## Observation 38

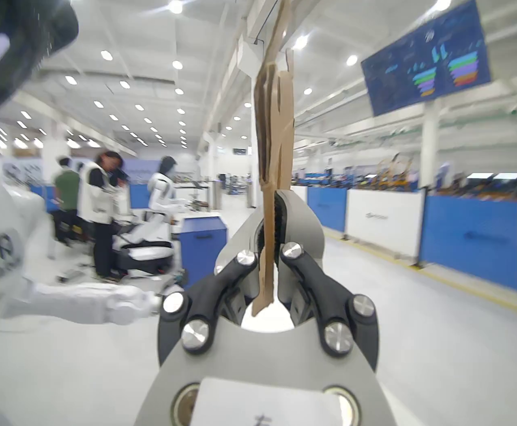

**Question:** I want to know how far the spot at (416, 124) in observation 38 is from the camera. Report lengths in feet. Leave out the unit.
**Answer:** 12.8

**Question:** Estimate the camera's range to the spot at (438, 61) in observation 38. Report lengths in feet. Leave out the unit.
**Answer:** 7.7

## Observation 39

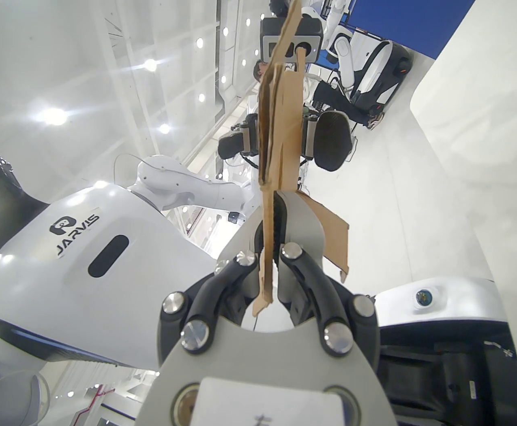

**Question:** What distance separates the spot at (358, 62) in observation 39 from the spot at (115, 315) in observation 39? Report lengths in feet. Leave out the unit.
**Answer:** 9.5

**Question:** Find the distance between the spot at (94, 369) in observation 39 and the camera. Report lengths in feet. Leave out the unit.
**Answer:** 11.7

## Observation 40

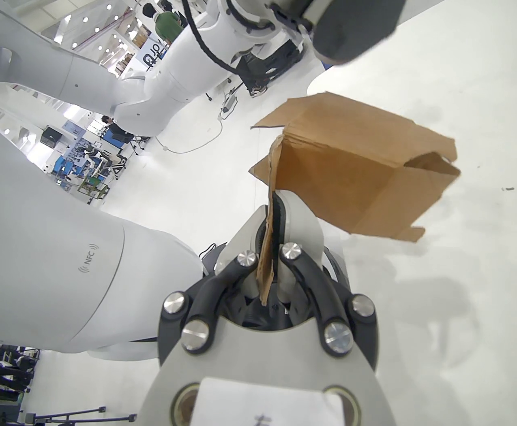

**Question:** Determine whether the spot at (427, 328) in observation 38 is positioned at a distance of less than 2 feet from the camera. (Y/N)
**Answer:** N

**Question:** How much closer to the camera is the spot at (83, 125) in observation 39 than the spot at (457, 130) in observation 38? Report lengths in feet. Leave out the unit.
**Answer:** 1.9

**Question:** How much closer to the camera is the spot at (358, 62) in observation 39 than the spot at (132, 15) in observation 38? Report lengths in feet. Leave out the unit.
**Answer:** 4.9

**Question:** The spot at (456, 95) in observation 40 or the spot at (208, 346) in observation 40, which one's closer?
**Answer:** spot at (208, 346) in observation 40

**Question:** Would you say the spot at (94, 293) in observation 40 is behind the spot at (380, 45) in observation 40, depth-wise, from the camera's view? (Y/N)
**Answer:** N

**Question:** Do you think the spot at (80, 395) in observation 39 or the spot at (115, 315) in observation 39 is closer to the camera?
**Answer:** spot at (115, 315) in observation 39

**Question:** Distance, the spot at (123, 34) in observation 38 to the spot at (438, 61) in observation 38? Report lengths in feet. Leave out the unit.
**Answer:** 19.6

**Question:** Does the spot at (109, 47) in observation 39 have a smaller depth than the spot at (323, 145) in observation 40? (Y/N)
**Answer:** N

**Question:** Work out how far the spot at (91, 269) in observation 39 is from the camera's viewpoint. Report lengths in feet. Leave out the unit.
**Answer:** 0.9

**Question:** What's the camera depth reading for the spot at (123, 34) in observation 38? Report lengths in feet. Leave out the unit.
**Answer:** 12.7

